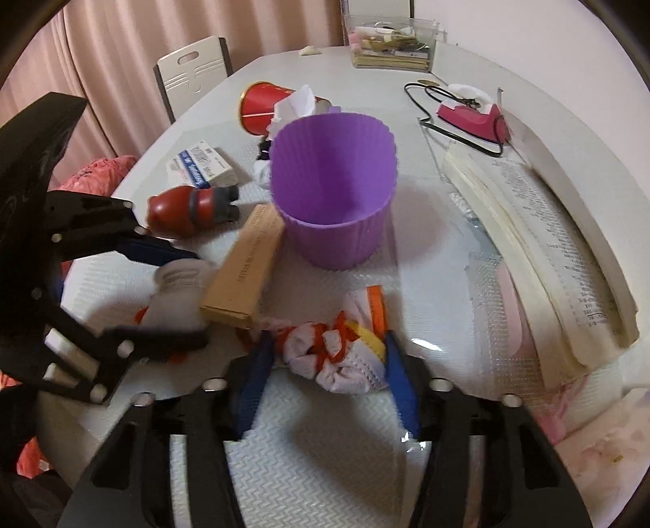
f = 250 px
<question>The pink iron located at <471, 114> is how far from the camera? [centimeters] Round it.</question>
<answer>23</answer>
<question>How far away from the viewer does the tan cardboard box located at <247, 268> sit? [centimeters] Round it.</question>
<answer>13</answer>
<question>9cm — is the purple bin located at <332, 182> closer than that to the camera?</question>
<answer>No</answer>
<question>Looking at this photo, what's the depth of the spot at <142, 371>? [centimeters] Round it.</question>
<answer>13</answer>
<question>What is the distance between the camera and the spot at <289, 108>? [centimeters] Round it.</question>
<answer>18</answer>
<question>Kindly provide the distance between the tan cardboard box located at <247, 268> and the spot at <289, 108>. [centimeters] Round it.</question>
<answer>15</answer>
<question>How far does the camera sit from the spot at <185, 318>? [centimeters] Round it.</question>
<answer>12</answer>
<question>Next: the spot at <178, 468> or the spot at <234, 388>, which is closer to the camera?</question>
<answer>spot at <234, 388></answer>
